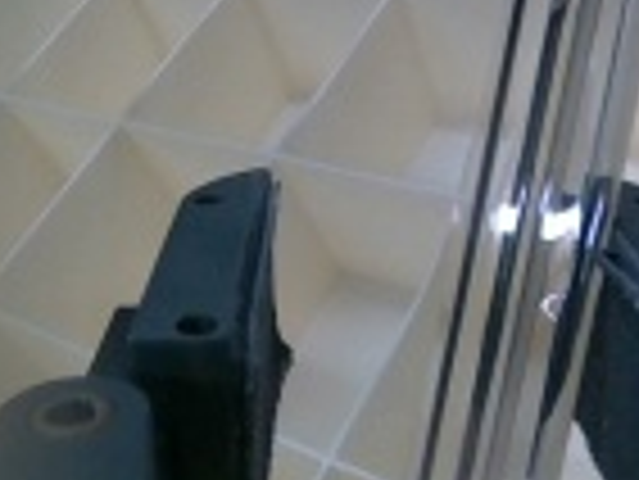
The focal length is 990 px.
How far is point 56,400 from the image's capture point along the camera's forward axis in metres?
0.07

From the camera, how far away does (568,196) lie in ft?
0.28

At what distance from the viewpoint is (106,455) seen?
0.216 ft

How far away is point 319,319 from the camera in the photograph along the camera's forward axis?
257 millimetres

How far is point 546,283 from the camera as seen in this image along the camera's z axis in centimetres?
8.7

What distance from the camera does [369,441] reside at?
0.601 ft
